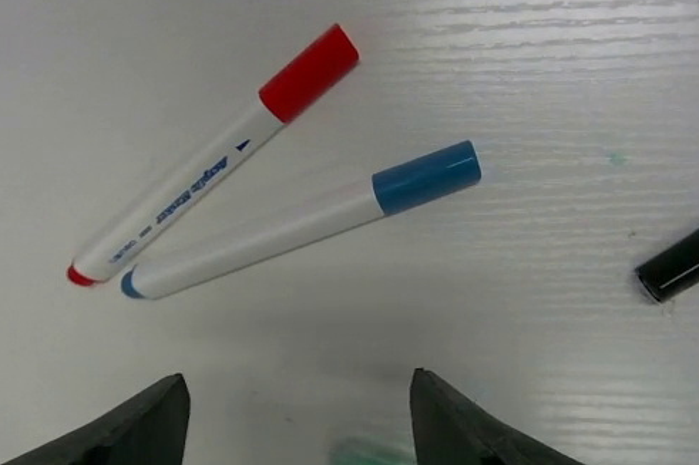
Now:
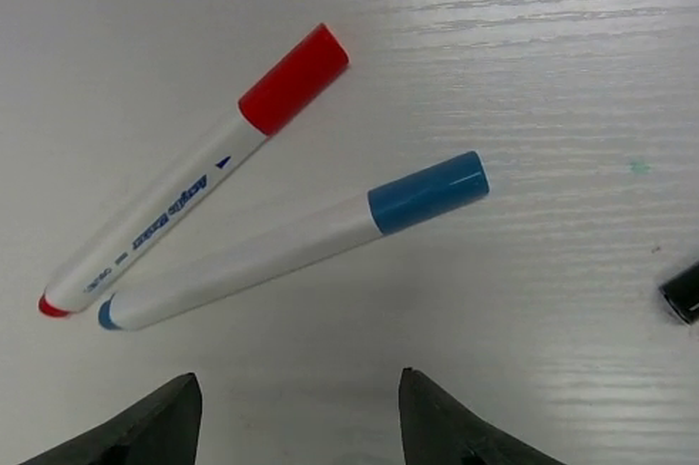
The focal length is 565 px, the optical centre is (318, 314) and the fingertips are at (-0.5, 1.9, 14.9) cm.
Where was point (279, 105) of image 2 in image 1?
[295, 96]
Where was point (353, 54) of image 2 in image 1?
[363, 52]
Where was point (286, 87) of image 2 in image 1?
[302, 79]
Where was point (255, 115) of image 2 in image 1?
[273, 104]
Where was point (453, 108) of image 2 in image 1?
[450, 103]
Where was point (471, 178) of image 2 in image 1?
[467, 162]
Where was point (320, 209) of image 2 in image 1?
[329, 191]
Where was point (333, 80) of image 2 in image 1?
[345, 74]
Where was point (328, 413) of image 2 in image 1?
[329, 383]
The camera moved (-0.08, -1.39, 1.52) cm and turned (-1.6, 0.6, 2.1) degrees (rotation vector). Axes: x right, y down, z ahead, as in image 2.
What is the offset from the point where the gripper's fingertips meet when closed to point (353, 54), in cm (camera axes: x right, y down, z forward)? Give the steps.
Match in image 1: (363, 52)
Lens distortion: small
Corrected for the turn = (363, 52) rotated by (1.6, -0.6, -2.1) degrees = (348, 31)
Disparity in y = 31 - 54 = -23 px
Pixels from centre = 31 - 314 = -283 px
Depth = (focal length * move down - pixels from centre * move ahead) / disparity = (565 * (-1.39) - (-283) * 1.52) / (-23) = (-785.35 - (-430.16)) / (-23) = -355.19 / (-23) = 15.4 cm
Right of the camera = (x - centre x) * depth / focal length = (353 - 318) * 15.4 / 565 = 1.0 cm
Down from the camera = (y - centre y) * depth / focal length = (54 - 314) * 15.4 / 565 = -7.1 cm
From the fingertips = (right, down, depth) - fingertips = (1.0, -7.1, 15.4) - (-0.5, 1.9, 14.9) = (1.5, -9.0, 0.5) cm
Is that point where the fingertips would close? no
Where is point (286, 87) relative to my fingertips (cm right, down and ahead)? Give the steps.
Match in image 1: (302, 79)
Lens distortion: small
Corrected for the turn = (302, 79) rotated by (1.6, -0.6, -2.1) degrees = (287, 61)
Disparity in y = 61 - 87 = -26 px
Pixels from centre = 61 - 314 = -253 px
Depth = (focal length * move down - pixels from centre * move ahead) / disparity = (565 * (-1.39) - (-253) * 1.52) / (-26) = (-785.35 - (-384.56)) / (-26) = -400.79 / (-26) = 15.4 cm
Right of the camera = (x - centre x) * depth / focal length = (286 - 318) * 15.4 / 565 = -0.9 cm
Down from the camera = (y - centre y) * depth / focal length = (87 - 314) * 15.4 / 565 = -6.2 cm
From the fingertips = (right, down, depth) - fingertips = (-0.9, -6.2, 15.4) - (-0.5, 1.9, 14.9) = (-0.4, -8.1, 0.5) cm
Is that point where the fingertips would close? no
